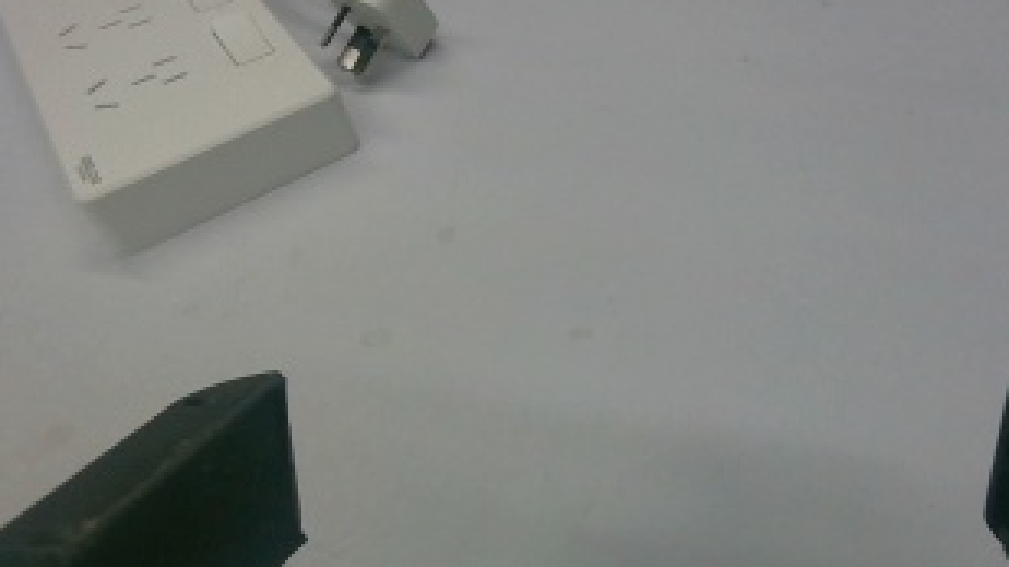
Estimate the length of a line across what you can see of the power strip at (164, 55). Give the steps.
Actual span ≈ 8.4 cm
Endpoints: (39, 113), (266, 10)
Span in the image = sqrt((266 - 39)^2 + (113 - 10)^2) = 249 px
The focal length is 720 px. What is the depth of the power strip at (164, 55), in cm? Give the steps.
Depth = focal length * actual span / span in the image = 720 * 8.4 / 249 = 24.3 cm
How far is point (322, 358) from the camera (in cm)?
20.1
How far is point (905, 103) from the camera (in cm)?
25.0
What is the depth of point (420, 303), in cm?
21.0
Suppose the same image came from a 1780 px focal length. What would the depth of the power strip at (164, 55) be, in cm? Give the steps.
Depth = focal length * actual span / span in the image = 1780 * 8.4 / 249 = 60.0 cm
